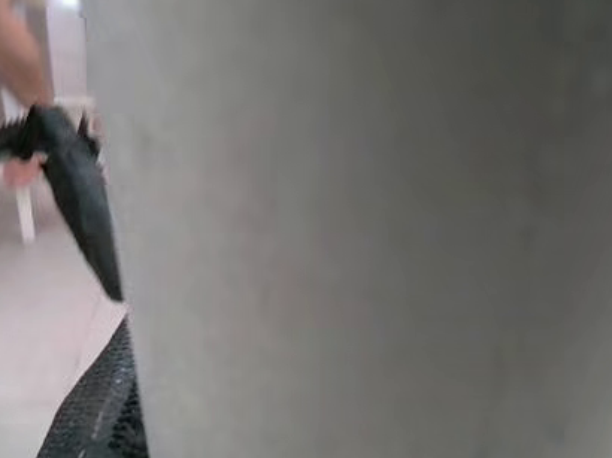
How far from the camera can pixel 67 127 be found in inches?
8.33

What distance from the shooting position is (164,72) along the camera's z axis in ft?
0.157

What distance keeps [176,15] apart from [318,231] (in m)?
0.020

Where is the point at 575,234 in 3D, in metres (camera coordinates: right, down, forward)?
(0.021, 0.000, 0.048)

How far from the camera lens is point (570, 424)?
0.187 ft

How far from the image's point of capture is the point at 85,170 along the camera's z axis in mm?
205

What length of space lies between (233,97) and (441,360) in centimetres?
2.8

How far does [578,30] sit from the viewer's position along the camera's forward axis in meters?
0.042

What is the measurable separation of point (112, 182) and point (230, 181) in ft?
0.050

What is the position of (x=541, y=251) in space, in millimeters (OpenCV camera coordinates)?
(19, 2, 49)

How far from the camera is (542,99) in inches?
1.71

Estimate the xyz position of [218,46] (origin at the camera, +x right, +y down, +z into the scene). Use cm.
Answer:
(-0.7, -1.4, 4.5)

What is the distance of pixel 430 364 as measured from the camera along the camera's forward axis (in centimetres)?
5.3

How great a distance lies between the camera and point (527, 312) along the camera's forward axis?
5.1cm

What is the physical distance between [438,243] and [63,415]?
4.4cm

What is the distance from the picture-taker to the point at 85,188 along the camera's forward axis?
7.92 inches
